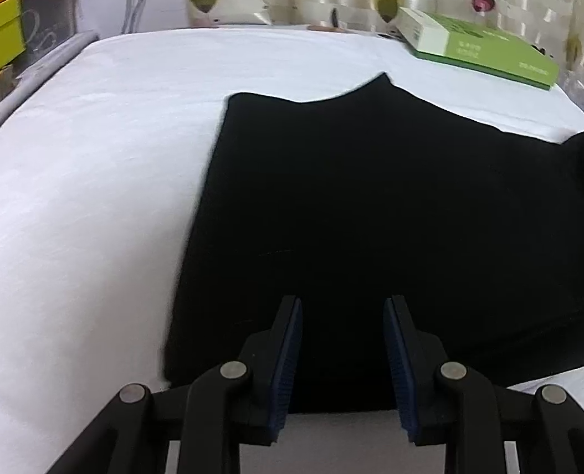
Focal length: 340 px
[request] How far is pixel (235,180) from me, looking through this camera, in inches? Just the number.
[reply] 7.1
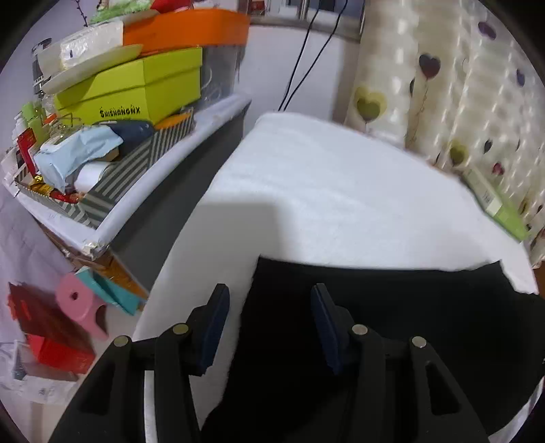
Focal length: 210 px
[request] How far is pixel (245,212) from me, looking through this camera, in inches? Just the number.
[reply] 6.5
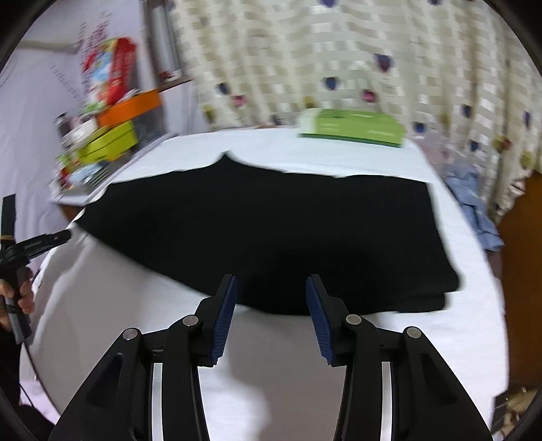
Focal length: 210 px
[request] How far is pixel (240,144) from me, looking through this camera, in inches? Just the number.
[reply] 17.6
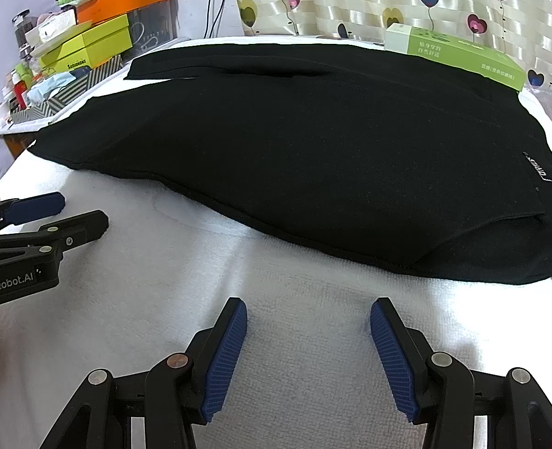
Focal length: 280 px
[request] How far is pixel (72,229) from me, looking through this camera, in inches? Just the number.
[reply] 5.4
